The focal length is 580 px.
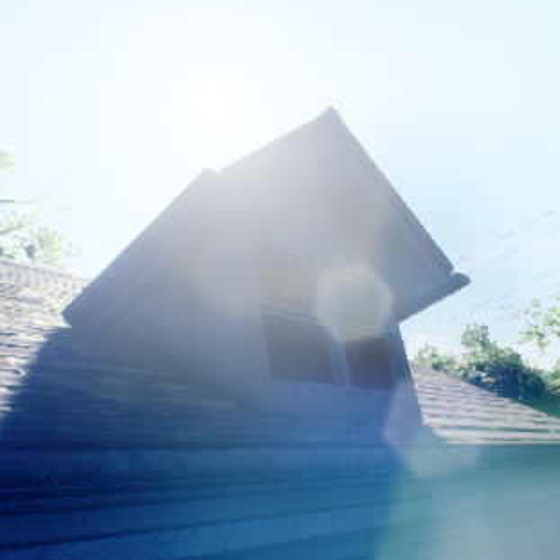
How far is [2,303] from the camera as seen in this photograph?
619 centimetres

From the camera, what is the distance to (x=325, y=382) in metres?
5.52

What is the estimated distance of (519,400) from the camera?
61.5 meters

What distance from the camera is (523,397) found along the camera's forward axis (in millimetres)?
59922

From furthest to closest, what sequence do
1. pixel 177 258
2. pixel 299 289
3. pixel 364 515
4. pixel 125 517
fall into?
1. pixel 299 289
2. pixel 177 258
3. pixel 364 515
4. pixel 125 517

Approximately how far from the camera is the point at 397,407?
18.4ft

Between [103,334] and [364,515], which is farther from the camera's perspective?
[103,334]

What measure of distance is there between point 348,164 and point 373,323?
171 centimetres

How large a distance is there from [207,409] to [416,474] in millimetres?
2080

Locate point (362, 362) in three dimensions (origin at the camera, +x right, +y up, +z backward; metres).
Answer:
(0.88, -0.87, -5.84)

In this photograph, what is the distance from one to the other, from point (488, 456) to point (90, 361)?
11.8 feet

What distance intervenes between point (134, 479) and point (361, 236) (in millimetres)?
4270

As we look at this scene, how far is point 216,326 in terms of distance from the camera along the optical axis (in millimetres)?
5209

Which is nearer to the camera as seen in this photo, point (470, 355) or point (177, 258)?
point (177, 258)

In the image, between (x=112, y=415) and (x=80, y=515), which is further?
(x=112, y=415)

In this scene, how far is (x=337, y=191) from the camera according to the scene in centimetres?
657

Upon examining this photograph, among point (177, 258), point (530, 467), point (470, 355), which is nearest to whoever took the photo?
point (177, 258)

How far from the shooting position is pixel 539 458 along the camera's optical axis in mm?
5819

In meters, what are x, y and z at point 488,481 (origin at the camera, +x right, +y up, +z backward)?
(2.23, -2.16, -5.66)

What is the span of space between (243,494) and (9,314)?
10.2 feet

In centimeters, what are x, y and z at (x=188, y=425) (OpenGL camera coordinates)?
(-55, -94, -373)

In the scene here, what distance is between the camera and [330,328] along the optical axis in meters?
5.57

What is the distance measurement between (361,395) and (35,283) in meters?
4.76
